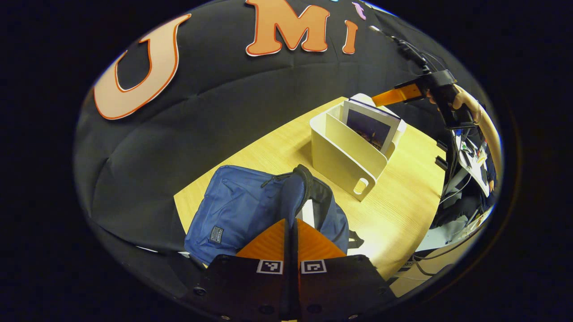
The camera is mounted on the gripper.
Question: Please determine whether the spot at 250,231 is closer to the camera than the spot at 342,111.
Answer: yes

Question: Which is the more faraway one, the spot at 323,90 or the spot at 322,179? Answer in a sentence.
Answer: Given the spot at 323,90 and the spot at 322,179, the farther one from the lens is the spot at 323,90.

Question: Work out how far the spot at 233,178 is from the camera's viewpoint. (in centimetres) Answer in a sentence.
Answer: The camera sees the spot at 233,178 at a depth of 34.4 cm.

Question: I'd like the distance from the camera to the spot at 392,186. (in centimetres) Answer in a sentence.
Answer: As far as I can tell, the spot at 392,186 is 36.6 cm from the camera.

Question: Straight-line distance, the spot at 323,90 to the spot at 250,231 (centimetres)? Answer in a sentence.
Answer: The spot at 323,90 and the spot at 250,231 sit about 70.7 cm from each other.

Question: Give me the depth of the spot at 366,147. (in centimetres) Tell me briefly.
Answer: The spot at 366,147 is at a depth of 33.5 cm.

Question: how far away is the spot at 392,186 from the spot at 233,178
(in centimetres) Answer in a sentence.
Answer: Taking depth into account, the spot at 233,178 and the spot at 392,186 are 48.6 cm apart.

